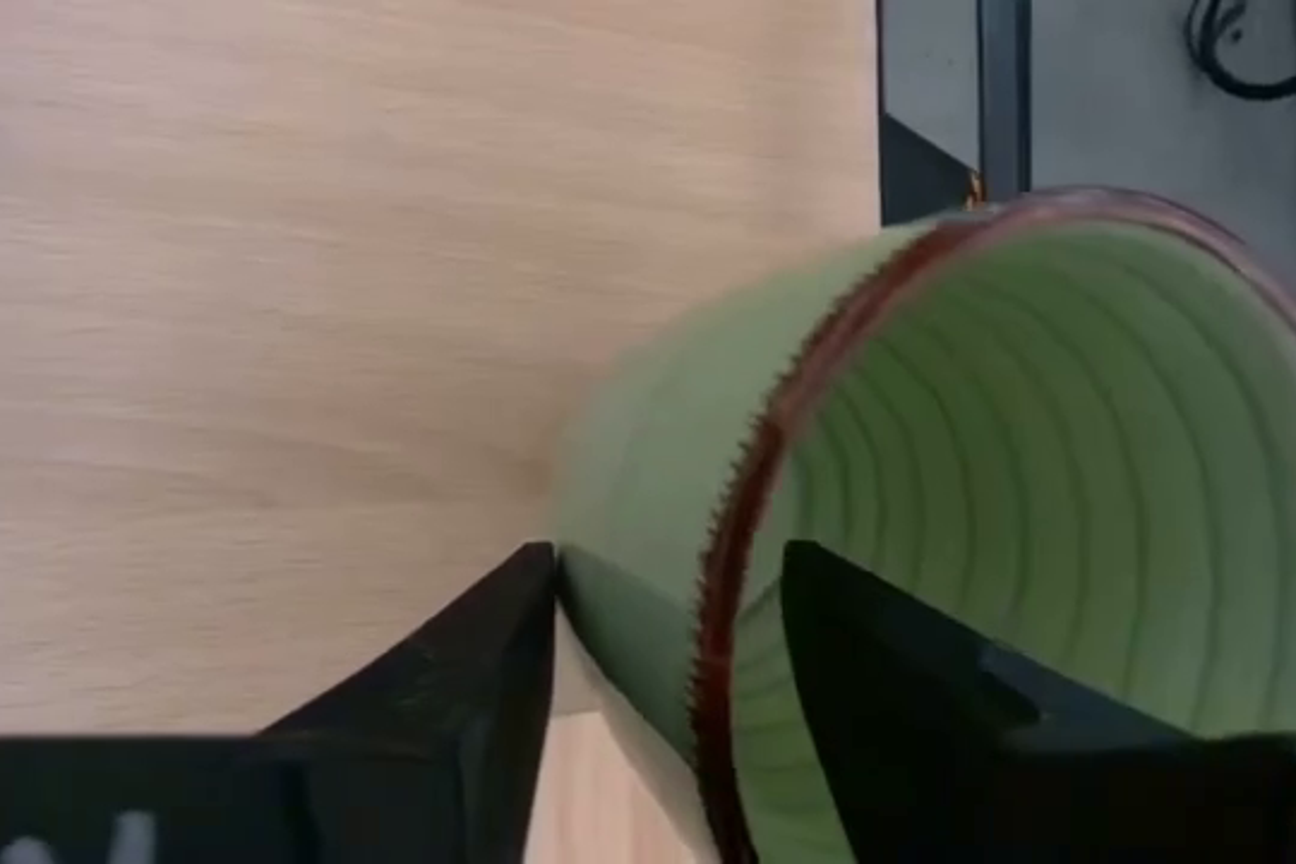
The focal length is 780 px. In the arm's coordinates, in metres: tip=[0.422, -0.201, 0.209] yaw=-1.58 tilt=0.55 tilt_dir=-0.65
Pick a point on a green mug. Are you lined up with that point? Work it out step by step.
Green mug: at (1011, 404)
Where the gripper would land: (545, 537)
Error right in the picture ≈ 0.062 m
Error up in the picture ≈ 0.026 m
Picture right, in the arm's axes = (cos(yaw), sin(yaw)) = (cos(-1.58), sin(-1.58)) = (-0.009, -1.000)
Picture up, in the arm's axes = (-sin(yaw), cos(yaw)) = (1.000, -0.009)
Move = error right · picture right + error up · picture up = 0.062 · (-0.009, -1.000) + 0.026 · (1.000, -0.009) = (0.025, -0.062) m
New position = tip + move = (0.422, -0.201) + (0.025, -0.062) = (0.447, -0.263) m
Length of the move = √(0.025² + (-0.062)²) = 0.067 m
Lined up (within 0.02 m)? 0.067 ≥ 0.02, so no
